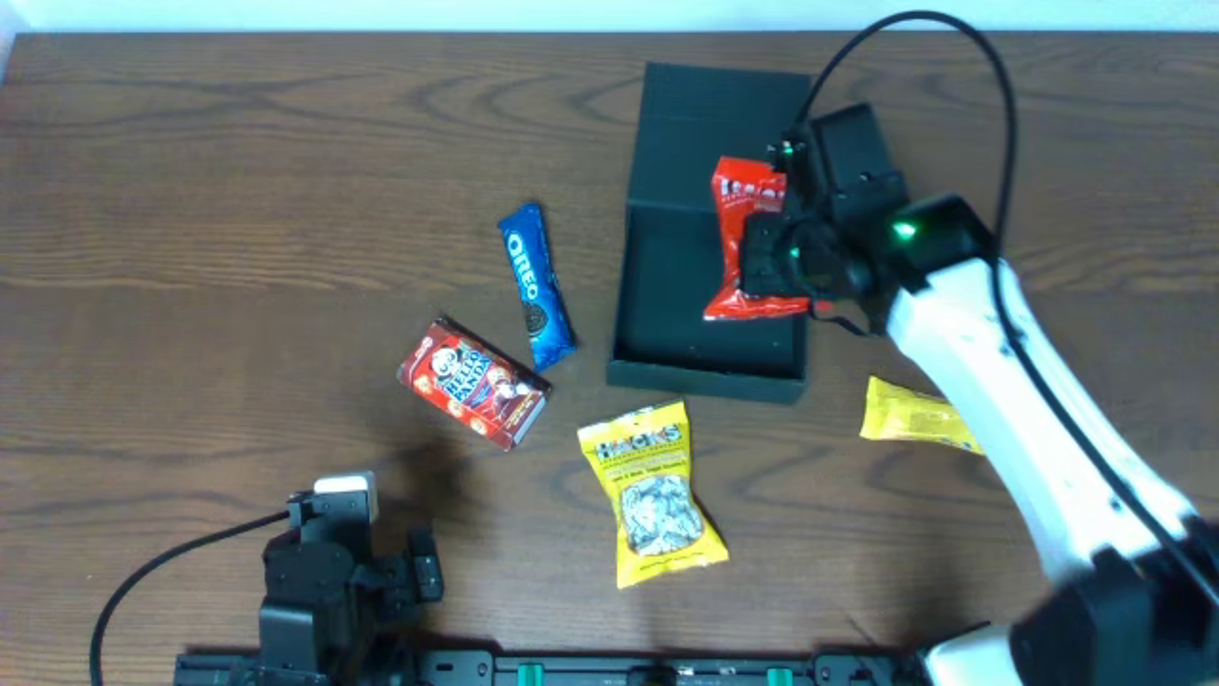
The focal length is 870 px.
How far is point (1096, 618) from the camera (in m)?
0.39
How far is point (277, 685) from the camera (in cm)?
56.9
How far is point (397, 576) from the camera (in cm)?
68.7
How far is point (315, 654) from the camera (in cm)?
55.5
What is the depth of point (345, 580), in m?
0.57
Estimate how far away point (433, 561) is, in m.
0.71
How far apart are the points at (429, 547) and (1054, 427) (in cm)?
47.4
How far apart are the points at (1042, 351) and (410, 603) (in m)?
0.50
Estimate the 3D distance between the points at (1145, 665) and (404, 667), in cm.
52.1
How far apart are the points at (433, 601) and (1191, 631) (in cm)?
53.1
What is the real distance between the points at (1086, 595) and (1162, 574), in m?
0.10
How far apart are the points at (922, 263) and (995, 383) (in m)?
0.08
